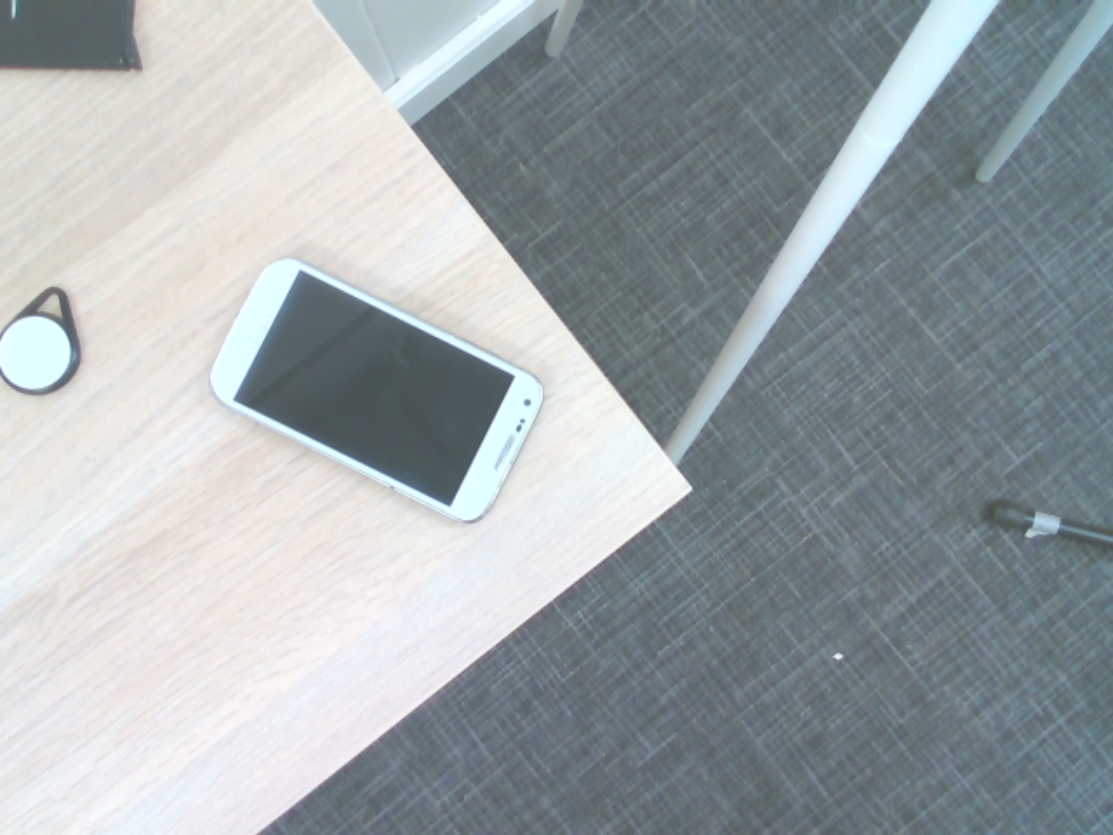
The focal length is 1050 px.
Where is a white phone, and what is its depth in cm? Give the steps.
Pixel: (374, 388)
Endpoints: (236, 318), (515, 458)
Span in the image = √((515 - 236)² + (458 - 318)²) = 312 px
Real span ≈ 12.8 cm
Depth = focal length × real span / span in the image = 1050 × 12.8 / 312 = 43.1 cm
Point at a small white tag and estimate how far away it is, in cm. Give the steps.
Pixel: (37, 343)
Endpoints: (40, 293), (40, 394)
Span in the image = 394 - 293 = 101 px
Real span ≈ 4.2 cm
Depth = focal length × real span / span in the image = 1050 × 4.2 / 101 = 43.7 cm
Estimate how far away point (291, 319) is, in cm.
43.5
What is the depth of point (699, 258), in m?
1.173
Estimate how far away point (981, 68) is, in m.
1.175
